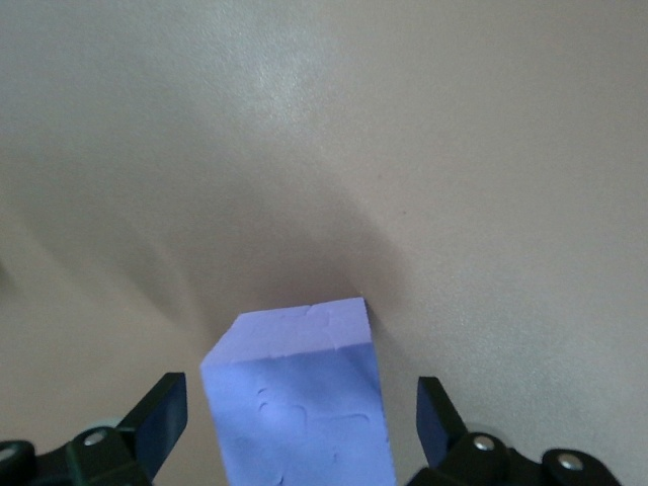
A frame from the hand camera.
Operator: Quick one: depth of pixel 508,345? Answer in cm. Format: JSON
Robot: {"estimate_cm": 18.4}
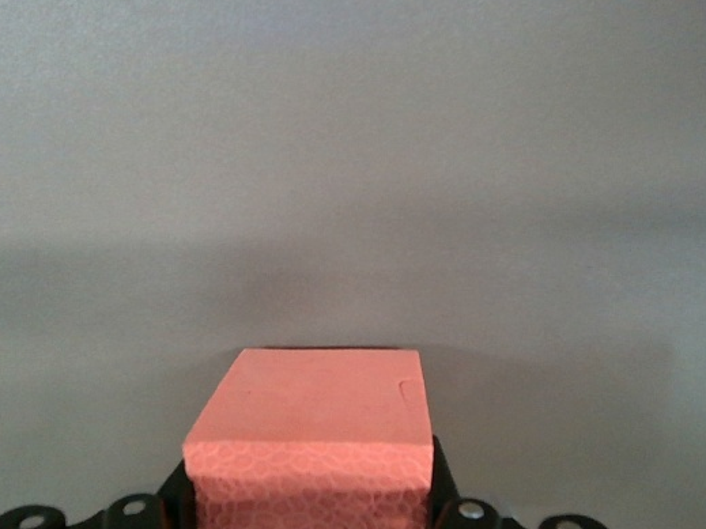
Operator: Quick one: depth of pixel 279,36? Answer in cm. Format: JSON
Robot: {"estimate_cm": 16.5}
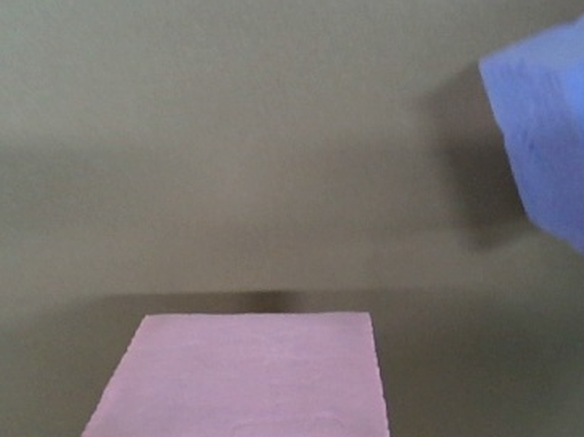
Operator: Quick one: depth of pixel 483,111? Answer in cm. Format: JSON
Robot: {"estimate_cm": 20.7}
